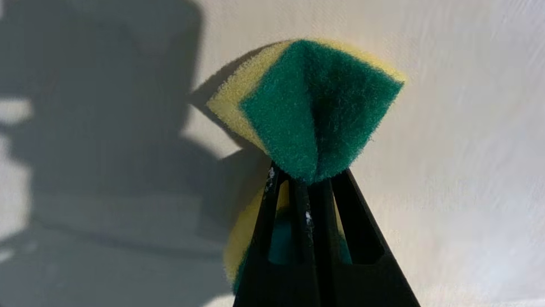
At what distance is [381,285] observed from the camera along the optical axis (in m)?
0.079

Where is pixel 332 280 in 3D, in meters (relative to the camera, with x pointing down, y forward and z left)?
(0.028, 0.081, -0.013)

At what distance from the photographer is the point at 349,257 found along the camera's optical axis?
94 mm

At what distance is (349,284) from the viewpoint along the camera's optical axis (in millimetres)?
80

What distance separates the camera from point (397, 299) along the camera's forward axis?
2.98 inches

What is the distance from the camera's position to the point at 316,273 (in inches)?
3.29

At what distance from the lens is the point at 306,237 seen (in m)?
0.089

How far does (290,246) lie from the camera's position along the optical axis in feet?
0.306

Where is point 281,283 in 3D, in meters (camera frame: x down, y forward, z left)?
(0.028, 0.079, -0.002)

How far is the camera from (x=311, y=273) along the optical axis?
0.081m
